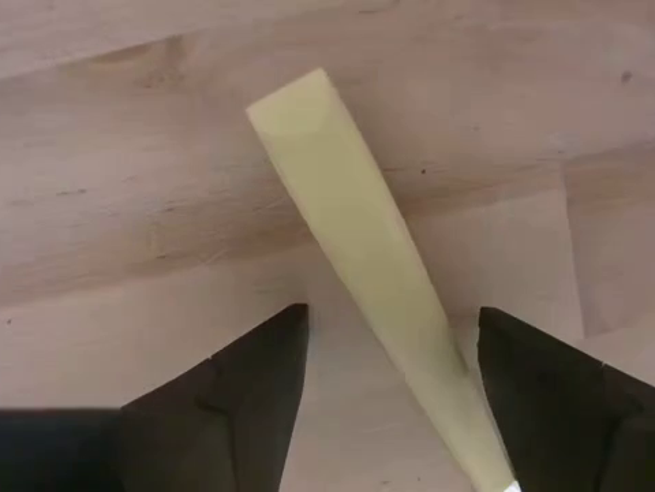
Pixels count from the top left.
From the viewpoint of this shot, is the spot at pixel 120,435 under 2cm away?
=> No.
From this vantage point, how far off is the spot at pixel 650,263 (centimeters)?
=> I'd estimate 10.6cm.
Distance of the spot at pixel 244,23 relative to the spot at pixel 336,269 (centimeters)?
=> Around 5.7cm.
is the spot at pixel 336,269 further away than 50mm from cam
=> Yes.
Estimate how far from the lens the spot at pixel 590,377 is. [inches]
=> Roughly 2.7in from the viewpoint.
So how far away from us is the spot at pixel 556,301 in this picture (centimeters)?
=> 10.8cm or so.
